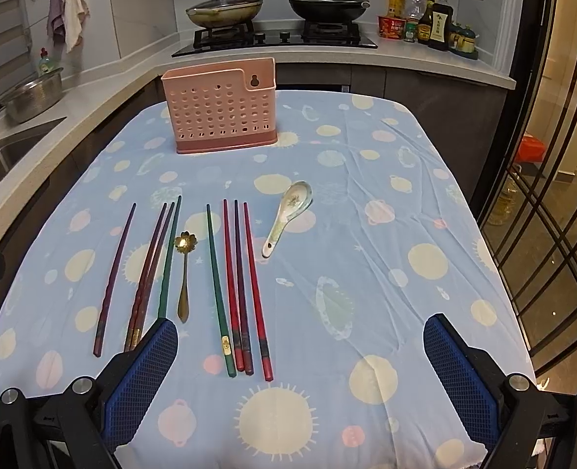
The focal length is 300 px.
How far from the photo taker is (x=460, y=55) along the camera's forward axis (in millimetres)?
982

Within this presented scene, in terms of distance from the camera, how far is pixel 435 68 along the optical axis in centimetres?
83.0

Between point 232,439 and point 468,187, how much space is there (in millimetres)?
1373

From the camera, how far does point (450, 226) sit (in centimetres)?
37.1

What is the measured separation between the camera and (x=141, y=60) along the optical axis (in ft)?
3.159

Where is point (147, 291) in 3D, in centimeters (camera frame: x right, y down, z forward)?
(-15.9, 6.3, 31.3)

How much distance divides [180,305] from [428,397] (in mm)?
258

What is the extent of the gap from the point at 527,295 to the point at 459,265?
3.058ft

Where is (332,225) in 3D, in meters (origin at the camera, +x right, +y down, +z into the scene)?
(0.055, -0.011, 0.376)

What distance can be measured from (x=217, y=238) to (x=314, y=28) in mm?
1078

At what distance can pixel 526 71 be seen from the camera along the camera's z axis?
76.8 centimetres

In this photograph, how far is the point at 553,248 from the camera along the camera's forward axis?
753 mm

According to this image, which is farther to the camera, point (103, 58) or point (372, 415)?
point (103, 58)

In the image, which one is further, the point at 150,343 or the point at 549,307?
the point at 549,307

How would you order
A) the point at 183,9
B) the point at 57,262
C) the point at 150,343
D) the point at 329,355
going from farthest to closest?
the point at 183,9
the point at 57,262
the point at 329,355
the point at 150,343

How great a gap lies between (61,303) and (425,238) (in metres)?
0.470

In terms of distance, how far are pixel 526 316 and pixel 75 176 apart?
1.517 meters

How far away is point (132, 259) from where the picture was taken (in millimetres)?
346

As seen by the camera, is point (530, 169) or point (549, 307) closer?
point (549, 307)

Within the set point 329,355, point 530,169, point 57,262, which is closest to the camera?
point 329,355

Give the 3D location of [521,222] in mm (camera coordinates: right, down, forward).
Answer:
(926, -48, 955)

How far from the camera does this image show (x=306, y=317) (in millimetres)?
289

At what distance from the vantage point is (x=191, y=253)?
0.351m
